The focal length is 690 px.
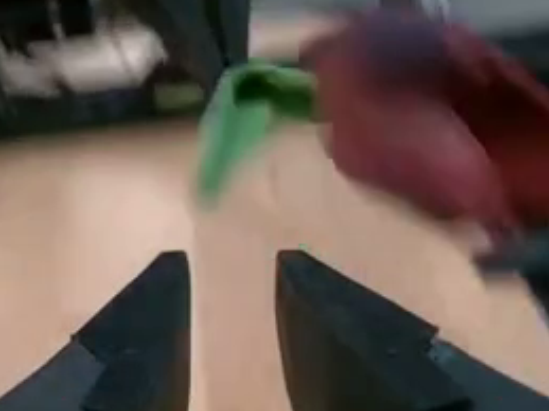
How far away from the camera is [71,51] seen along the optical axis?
2.200 ft

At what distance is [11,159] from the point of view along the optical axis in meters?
0.534

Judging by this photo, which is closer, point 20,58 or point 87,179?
point 87,179

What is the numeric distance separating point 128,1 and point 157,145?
28.0 cm

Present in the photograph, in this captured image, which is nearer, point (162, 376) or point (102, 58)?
point (162, 376)

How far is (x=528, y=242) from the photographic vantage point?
0.433m

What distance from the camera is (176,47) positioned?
0.255 metres

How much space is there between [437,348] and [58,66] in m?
0.604

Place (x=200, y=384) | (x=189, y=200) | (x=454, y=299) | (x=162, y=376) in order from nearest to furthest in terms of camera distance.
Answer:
(x=162, y=376) → (x=200, y=384) → (x=454, y=299) → (x=189, y=200)

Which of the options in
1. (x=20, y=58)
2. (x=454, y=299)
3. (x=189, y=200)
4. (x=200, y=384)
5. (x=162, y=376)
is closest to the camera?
(x=162, y=376)

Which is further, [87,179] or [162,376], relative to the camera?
[87,179]

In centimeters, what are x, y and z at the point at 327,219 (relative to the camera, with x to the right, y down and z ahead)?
(3.3, 0.9, 46.6)

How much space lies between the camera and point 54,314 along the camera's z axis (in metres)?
0.404

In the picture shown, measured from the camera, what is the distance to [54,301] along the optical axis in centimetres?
41.2

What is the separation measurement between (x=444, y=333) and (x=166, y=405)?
33.5 cm

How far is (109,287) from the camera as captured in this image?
1.383 feet

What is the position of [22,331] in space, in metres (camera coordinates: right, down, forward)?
(-0.150, 0.075, 0.394)

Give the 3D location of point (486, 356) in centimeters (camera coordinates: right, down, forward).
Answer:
(10.7, 7.8, 37.7)

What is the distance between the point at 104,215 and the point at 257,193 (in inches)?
4.30

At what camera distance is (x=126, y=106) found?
0.556 meters

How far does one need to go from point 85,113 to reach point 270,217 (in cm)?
19.4

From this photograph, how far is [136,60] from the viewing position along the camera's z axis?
2.113 feet

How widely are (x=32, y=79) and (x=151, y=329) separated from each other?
1.868 ft
